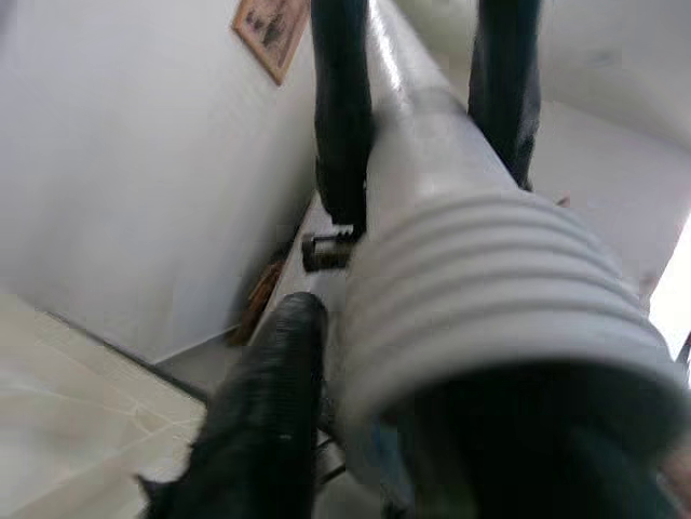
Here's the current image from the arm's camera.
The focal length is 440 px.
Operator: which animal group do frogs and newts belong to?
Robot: Amphibians
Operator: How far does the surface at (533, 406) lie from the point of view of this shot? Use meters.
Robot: 0.06
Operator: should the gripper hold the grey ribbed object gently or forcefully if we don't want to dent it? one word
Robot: Gently
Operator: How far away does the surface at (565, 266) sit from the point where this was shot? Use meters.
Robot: 0.07
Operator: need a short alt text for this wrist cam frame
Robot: Grey ribbed tubular object between black gripper fingers
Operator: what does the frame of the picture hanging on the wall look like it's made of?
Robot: It looks like wood.
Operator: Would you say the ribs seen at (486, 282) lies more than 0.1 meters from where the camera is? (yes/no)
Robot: no
